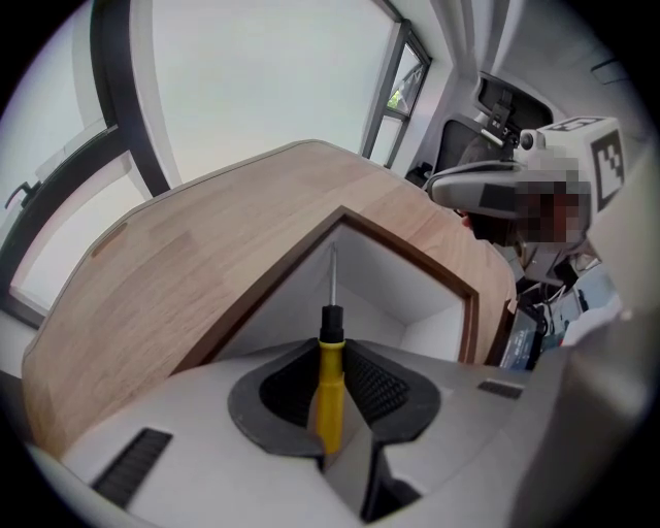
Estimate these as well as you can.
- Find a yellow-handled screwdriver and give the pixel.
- x=328, y=377
